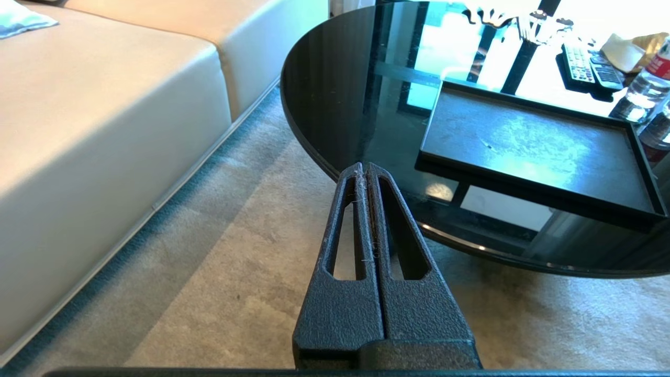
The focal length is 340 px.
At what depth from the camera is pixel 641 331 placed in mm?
819

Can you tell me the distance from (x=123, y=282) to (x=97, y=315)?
0.090 m

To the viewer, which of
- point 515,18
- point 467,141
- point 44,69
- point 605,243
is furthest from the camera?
point 515,18

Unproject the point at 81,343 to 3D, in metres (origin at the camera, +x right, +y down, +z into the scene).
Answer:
(-0.566, 0.330, 0.764)

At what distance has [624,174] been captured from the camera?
0.543m

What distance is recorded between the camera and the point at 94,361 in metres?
0.732

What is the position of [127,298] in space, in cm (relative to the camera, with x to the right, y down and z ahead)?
(-50.8, 25.1, 83.8)

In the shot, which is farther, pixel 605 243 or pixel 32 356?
pixel 32 356

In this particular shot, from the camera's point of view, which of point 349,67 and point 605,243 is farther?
point 349,67

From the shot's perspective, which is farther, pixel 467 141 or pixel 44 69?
pixel 44 69

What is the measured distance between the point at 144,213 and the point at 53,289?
0.764 feet

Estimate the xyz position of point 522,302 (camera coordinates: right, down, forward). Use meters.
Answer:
(0.472, 0.267, 0.858)

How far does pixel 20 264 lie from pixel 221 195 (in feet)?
1.812

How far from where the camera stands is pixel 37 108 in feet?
2.087

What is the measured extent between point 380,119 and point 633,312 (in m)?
0.819

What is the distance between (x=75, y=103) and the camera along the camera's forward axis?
0.652m

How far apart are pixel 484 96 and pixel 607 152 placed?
230 millimetres

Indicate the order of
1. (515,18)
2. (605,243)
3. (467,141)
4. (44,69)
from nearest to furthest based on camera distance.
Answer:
(605,243), (467,141), (44,69), (515,18)

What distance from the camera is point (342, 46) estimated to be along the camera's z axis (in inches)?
32.03

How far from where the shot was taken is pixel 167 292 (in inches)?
33.52

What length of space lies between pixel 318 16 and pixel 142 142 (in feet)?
3.337

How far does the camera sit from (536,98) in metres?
0.706

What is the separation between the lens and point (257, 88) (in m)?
1.177
